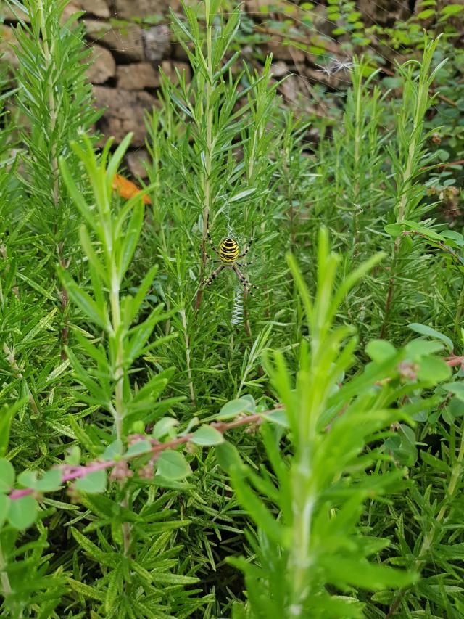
- Quick one: depth of the narrow green leaf at (x=83, y=300)?
[a] 23.1 centimeters
[b] 48.2 centimeters
[c] 11.1 centimeters
- a
- What distance is point (x=301, y=513) from the camera at?
[a] 37.4 centimeters
[b] 20.6 centimeters
- b
- I'd like the distance from the camera to point (x=311, y=451).
[a] 31.8 centimeters
[b] 13.3 centimeters
[c] 49.2 centimeters
[d] 20.6 centimeters
- d
- How far away does point (x=35, y=445) sit from the point where this was shot?
[a] 66.1 centimeters
[b] 47.0 centimeters
[c] 33.5 centimeters
- c
- Give me the range from the camera to point (x=340, y=447).
[a] 20.7 centimeters
[b] 11.2 centimeters
[c] 38.0 centimeters
- a
